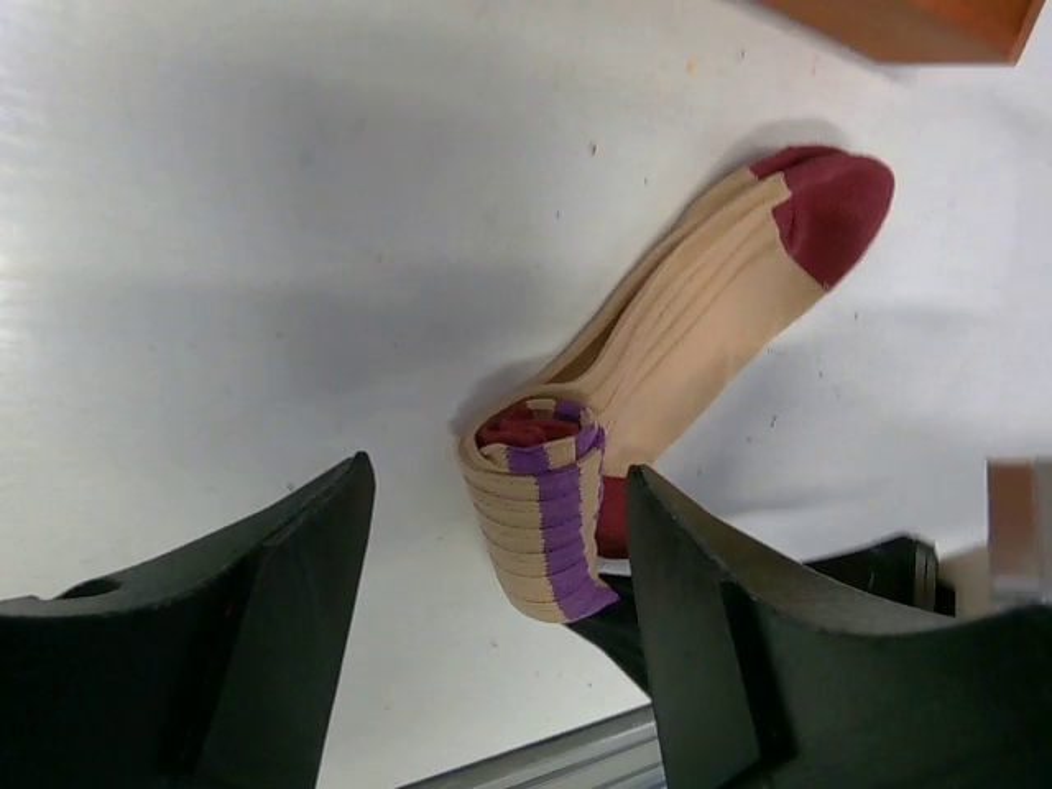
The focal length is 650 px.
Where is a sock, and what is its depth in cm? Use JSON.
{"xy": [768, 239], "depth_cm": 24.5}
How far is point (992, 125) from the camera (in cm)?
29.6
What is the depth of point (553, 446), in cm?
20.3
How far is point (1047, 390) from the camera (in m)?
0.46
